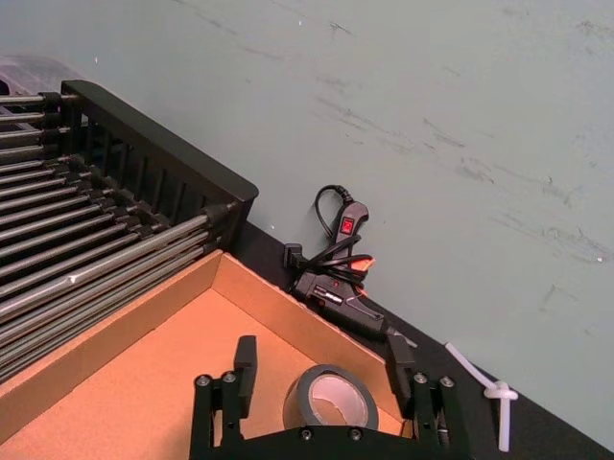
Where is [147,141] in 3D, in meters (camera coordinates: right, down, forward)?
(-0.135, -0.079, 0.313)

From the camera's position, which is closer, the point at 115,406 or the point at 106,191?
the point at 115,406

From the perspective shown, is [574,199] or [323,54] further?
[323,54]

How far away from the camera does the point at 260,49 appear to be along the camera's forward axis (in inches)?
14.04

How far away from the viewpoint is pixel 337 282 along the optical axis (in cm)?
34.0

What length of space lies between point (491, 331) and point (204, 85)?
14.88 inches

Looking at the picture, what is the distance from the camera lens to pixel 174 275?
0.897 feet

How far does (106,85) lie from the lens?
1.517 ft

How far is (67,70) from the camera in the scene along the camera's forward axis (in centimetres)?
46.3

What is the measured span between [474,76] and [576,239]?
0.150 metres

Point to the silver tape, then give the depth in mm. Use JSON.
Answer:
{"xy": [330, 398], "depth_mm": 270}

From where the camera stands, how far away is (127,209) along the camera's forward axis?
1.123ft

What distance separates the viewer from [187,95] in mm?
412

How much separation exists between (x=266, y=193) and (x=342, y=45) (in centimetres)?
16.3

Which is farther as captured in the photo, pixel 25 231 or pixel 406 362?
pixel 25 231

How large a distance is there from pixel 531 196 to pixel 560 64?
0.314 feet

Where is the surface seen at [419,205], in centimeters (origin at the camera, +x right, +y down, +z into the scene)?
(9.8, -2.7, 33.8)

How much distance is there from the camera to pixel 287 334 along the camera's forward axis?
0.992 feet
